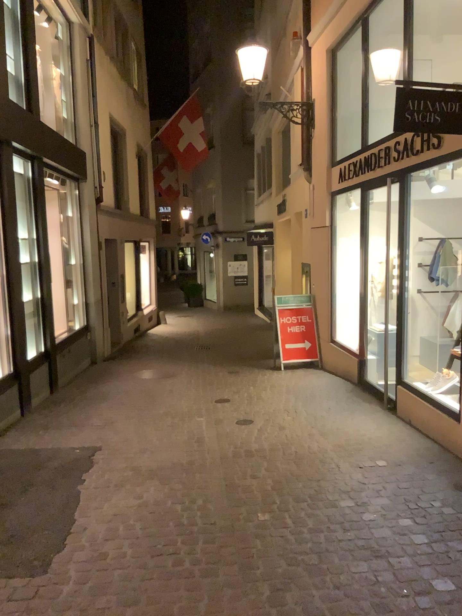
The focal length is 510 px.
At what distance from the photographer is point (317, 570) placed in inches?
105

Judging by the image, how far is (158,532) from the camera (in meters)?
3.10

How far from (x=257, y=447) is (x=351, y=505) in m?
1.29

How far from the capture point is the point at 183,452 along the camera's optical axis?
444 centimetres

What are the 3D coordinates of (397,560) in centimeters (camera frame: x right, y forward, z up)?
(89, 272, -137)

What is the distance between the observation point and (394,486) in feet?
11.9

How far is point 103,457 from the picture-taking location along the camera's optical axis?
14.3ft

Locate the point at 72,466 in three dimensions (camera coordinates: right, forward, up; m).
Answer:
(-1.28, 4.16, -1.34)

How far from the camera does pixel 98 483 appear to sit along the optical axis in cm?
381

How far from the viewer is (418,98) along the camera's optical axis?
3500 millimetres

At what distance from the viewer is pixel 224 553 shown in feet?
9.37

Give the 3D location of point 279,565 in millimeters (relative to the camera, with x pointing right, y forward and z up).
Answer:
(261, 2729, -1403)

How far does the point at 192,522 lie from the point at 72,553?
729mm

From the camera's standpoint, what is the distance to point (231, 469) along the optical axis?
4059mm
